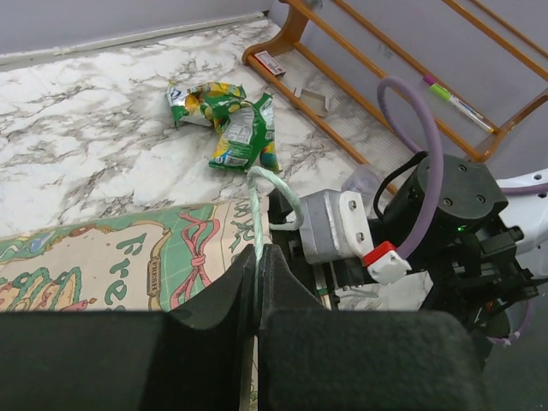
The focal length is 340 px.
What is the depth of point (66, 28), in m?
0.57
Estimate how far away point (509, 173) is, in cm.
72.6
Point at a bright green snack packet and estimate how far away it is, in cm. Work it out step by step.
Pixel: (246, 132)
Opposite edges: (239, 169), (247, 102)
Span in the image = √((247 - 239)² + (169 - 102)²) = 67 px
Actual span ≈ 10.3 cm
Depth = focal length · actual span / span in the image = 340 · 10.3 / 67 = 52.3 cm
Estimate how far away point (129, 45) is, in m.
0.64
